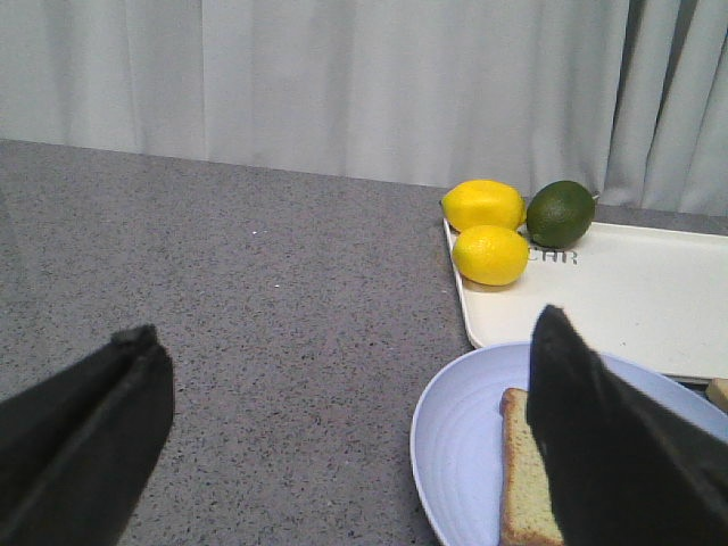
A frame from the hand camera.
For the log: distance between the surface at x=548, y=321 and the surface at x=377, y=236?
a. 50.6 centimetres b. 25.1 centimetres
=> a
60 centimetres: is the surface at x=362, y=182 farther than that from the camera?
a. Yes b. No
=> a
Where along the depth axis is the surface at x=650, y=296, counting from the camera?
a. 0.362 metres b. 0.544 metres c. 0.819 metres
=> b
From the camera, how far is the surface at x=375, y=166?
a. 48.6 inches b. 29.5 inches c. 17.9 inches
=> b
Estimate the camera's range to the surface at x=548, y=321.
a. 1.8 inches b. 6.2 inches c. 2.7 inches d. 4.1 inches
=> d
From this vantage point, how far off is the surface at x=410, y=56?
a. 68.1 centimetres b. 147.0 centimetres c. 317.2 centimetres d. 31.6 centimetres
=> a
